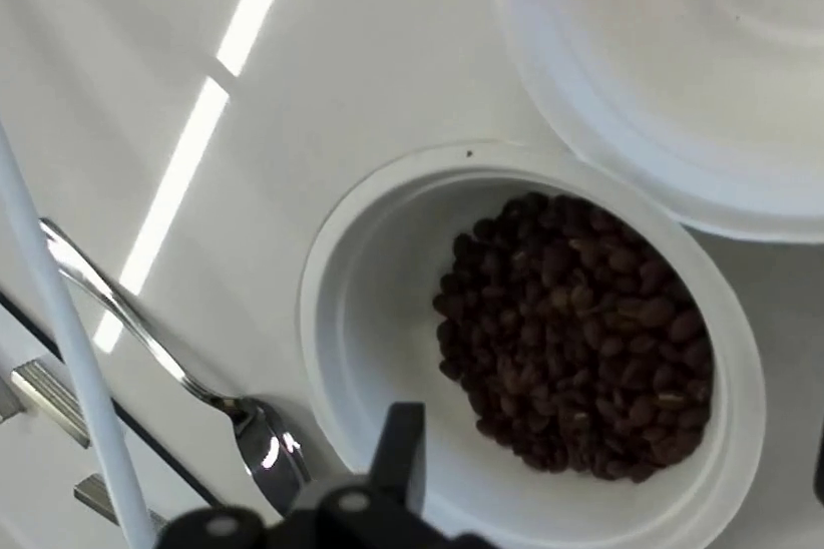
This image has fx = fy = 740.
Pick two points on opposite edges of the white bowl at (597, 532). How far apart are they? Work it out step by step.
Actual size ≈ 15.2 cm
Edge pixels: (313, 247), (755, 468)
Size in the image = √((755 - 313)² + (468 - 247)²) = 494 px
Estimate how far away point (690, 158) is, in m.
0.192
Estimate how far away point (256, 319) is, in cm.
34.8
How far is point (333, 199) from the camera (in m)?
0.300
